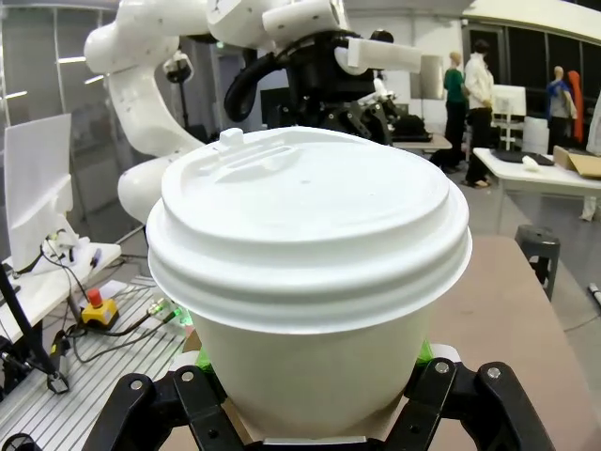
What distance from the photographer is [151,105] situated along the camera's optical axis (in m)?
0.609

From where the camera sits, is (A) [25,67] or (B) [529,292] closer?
(B) [529,292]

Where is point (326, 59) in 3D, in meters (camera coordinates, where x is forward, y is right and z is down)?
(0.293, 0.024, -0.163)

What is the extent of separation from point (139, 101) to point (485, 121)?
416.7 centimetres

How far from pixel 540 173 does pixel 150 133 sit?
157.8 centimetres

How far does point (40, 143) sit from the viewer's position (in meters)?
0.728

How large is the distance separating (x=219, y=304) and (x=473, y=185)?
4.475m

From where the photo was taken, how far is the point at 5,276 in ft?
1.330

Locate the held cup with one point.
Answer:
(310, 283)

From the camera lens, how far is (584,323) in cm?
154.8

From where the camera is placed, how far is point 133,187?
58.8 cm

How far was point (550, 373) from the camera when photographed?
367mm

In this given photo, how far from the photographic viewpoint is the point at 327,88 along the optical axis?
30.6 cm

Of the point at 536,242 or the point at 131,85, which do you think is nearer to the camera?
the point at 131,85

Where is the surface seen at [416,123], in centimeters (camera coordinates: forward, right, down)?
(195.4, 71.3, -67.6)

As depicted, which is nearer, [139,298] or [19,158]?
[19,158]

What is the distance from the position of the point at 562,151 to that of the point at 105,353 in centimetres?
204.9

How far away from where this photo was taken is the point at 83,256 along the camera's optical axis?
2.868 feet
